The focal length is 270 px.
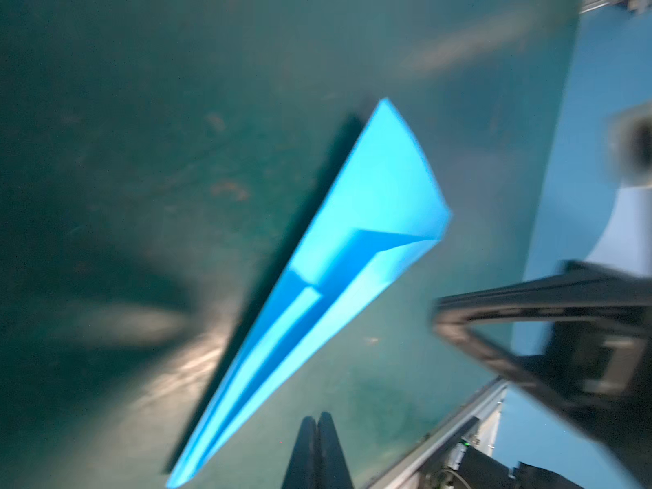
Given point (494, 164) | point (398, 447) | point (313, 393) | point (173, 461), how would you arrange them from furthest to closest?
point (494, 164) → point (398, 447) → point (313, 393) → point (173, 461)

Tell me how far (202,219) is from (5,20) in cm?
6.3

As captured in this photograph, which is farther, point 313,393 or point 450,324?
point 313,393

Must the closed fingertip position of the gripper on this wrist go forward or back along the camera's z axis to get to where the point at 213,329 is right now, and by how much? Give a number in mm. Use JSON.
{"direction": "forward", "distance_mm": 20}

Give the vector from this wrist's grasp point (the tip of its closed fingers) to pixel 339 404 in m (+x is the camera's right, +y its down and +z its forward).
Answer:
(0.013, 0.047, 0.090)

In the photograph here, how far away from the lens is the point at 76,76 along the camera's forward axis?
0.242 feet

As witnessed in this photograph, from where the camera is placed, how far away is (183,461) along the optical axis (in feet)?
0.35

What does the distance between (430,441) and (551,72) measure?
523mm

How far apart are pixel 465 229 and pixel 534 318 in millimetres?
171

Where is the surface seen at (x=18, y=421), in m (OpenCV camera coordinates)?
(-0.089, 0.048, 0.073)

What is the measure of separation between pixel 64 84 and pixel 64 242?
0.131 ft

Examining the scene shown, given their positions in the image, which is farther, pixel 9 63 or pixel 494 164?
pixel 494 164

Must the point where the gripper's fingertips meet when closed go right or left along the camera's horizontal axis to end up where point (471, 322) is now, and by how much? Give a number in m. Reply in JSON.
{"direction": "right", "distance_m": 0.077}

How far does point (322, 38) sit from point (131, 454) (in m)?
0.18

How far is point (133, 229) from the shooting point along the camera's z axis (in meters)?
0.09

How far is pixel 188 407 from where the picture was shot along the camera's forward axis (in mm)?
108

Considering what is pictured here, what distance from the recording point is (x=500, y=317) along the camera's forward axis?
0.441ft

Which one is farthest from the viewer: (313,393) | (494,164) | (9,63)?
(494,164)

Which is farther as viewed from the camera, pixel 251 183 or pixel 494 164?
pixel 494 164

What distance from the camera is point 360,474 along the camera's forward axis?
21.6 cm

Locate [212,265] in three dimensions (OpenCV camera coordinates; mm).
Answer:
(-46, 8, 107)

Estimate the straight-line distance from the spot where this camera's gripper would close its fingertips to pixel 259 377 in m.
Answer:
0.04

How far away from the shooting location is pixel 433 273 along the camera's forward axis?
9.94 inches

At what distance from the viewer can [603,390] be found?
11.9cm

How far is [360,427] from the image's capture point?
205 millimetres

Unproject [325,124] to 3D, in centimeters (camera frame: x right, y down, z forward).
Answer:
(-0.1, -5.5, 13.7)

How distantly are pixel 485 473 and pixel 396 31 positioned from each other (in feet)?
1.48
